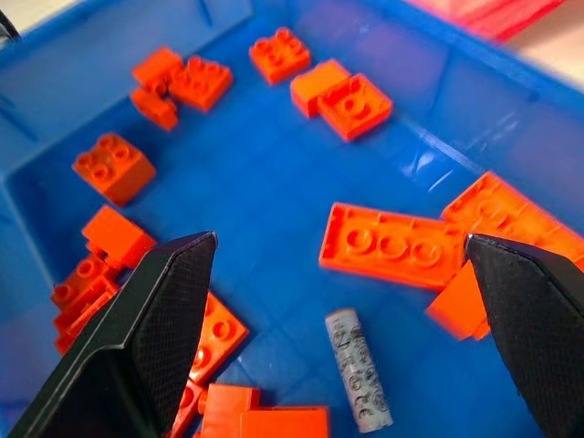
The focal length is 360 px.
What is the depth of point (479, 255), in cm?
9.6
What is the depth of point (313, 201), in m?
0.192
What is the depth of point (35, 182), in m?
0.224
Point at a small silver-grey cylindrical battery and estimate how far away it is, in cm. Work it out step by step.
Location: (359, 369)
Opposite edges: (341, 376), (374, 365)
Size in the image = sqrt((374 - 341)**2 + (376 - 365)**2) = 35 px
Physical size ~ 1.4 cm
Depth = focal length * physical size / size in the image = 360 * 1.4 / 35 = 14.4 cm
